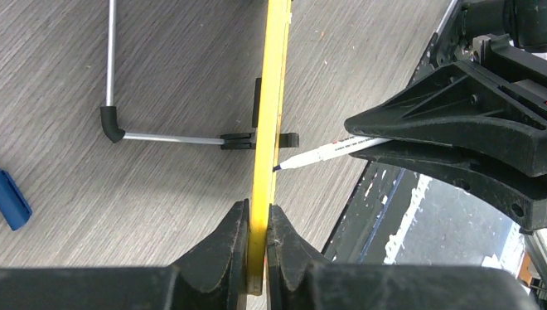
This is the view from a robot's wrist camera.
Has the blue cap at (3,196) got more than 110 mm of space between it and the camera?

yes

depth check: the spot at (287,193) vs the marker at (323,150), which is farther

spot at (287,193)

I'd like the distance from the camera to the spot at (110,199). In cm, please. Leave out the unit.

25.7

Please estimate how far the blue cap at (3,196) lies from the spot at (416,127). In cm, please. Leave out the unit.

25.1

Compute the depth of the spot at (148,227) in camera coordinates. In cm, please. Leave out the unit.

27.6

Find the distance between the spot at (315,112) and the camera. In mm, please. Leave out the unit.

382

